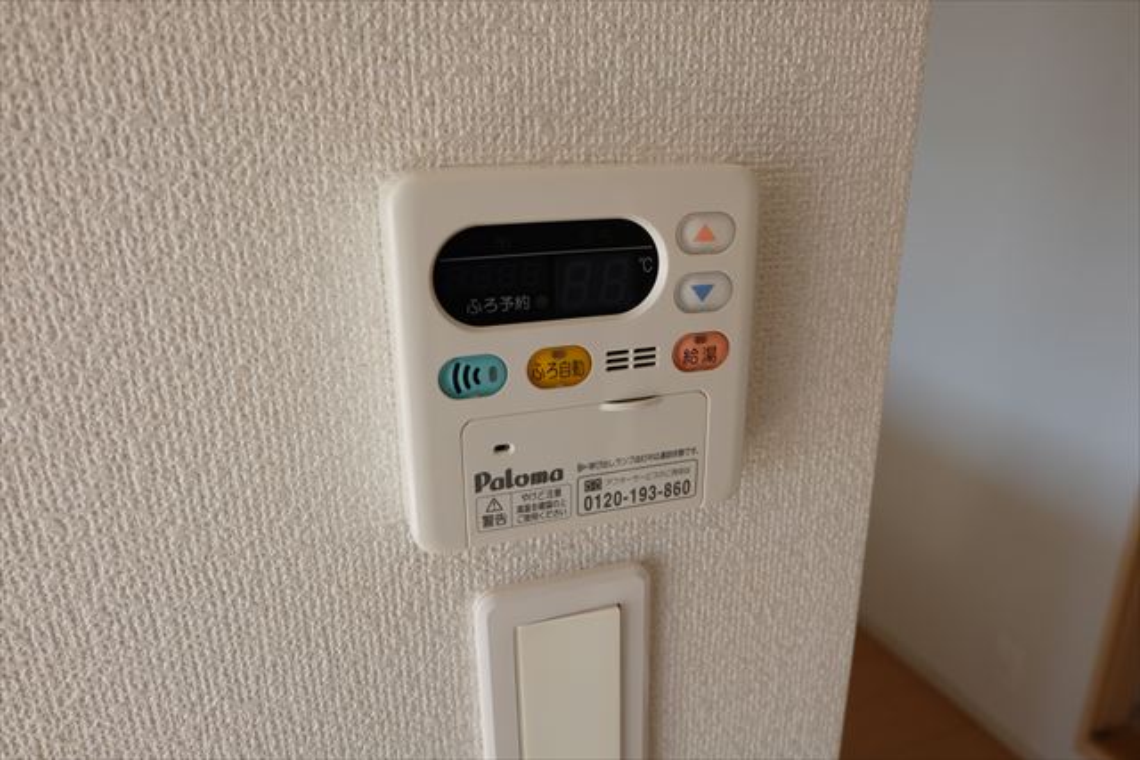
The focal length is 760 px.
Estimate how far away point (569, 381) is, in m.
0.245
